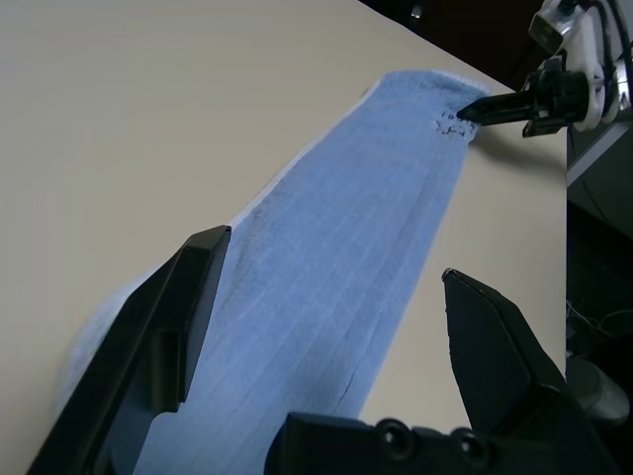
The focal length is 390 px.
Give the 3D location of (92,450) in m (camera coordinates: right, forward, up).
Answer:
(-0.032, 0.055, -0.030)

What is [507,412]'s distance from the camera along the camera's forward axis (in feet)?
0.28

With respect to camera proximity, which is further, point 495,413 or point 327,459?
point 495,413

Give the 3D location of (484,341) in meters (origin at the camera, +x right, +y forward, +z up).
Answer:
(0.043, 0.099, -0.026)

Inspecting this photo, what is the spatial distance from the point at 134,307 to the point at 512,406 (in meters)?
0.08

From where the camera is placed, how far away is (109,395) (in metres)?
0.06

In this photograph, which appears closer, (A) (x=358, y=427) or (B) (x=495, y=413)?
(A) (x=358, y=427)

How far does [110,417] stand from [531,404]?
8.0 centimetres

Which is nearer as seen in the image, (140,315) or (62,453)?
(62,453)

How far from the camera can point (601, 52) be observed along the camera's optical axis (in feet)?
1.21

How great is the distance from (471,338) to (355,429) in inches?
2.26

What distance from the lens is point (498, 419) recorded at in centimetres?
8.8

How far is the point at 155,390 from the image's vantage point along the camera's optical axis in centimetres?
7.9

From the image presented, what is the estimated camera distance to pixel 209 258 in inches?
3.85

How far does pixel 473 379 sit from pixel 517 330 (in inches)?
0.76

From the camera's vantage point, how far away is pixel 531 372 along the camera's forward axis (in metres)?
0.08

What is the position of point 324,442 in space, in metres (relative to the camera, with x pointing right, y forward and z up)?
(0.001, 0.058, -0.030)

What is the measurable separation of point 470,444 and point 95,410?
0.06 metres

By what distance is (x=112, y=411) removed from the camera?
0.201 ft

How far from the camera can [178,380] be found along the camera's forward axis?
8.2 centimetres
